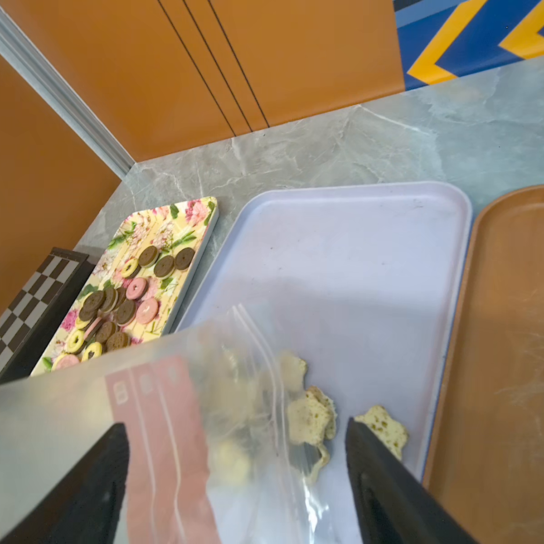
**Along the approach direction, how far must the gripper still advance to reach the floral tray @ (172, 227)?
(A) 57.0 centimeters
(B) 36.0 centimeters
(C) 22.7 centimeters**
(B)

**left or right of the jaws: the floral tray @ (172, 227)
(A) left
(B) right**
(A)

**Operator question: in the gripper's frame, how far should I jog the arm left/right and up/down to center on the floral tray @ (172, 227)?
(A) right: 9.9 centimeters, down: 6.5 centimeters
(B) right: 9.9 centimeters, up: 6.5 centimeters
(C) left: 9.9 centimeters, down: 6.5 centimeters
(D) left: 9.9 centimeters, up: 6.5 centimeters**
(C)

